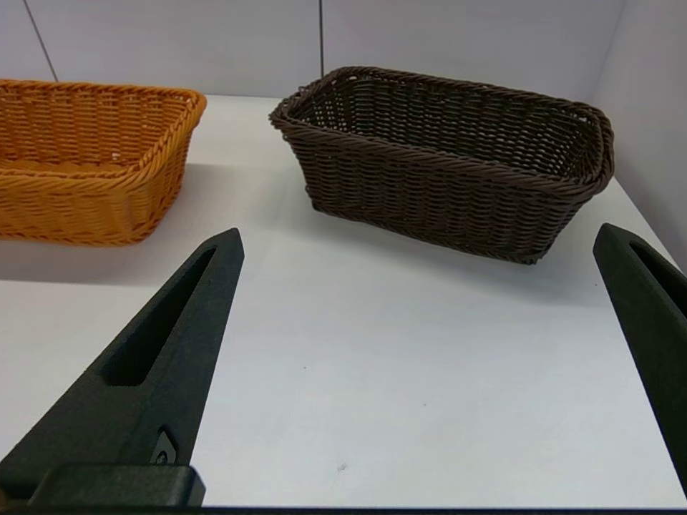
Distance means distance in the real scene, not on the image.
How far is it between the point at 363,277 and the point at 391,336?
6.9 cm

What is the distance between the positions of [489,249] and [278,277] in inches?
7.18

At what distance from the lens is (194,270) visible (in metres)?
0.106

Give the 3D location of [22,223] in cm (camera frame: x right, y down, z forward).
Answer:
(-27.4, -2.9, 41.4)

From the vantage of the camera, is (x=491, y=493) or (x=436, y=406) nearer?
(x=491, y=493)

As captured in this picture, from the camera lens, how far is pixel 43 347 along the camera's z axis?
1.109 ft

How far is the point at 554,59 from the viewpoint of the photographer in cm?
63.0

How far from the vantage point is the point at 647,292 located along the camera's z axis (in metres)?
0.093

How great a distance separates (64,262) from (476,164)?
0.353 m

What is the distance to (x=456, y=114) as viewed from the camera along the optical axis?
49.9cm

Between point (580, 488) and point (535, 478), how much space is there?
0.025 metres

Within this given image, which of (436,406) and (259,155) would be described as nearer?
(436,406)

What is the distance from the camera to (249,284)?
38.7 cm

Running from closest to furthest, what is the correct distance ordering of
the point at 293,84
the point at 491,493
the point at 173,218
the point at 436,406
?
the point at 491,493
the point at 436,406
the point at 173,218
the point at 293,84

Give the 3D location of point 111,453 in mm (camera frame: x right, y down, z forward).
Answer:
(-32, 27, 67)

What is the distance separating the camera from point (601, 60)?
62.1 cm

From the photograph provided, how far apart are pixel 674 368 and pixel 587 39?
668mm

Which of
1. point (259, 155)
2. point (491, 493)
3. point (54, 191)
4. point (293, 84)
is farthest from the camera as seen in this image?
point (293, 84)

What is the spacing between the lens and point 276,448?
274 millimetres

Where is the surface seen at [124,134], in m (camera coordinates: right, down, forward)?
(-0.238, -0.134, 0.519)

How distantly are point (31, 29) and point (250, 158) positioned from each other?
1.364 ft

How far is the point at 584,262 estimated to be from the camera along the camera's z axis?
40.3 cm
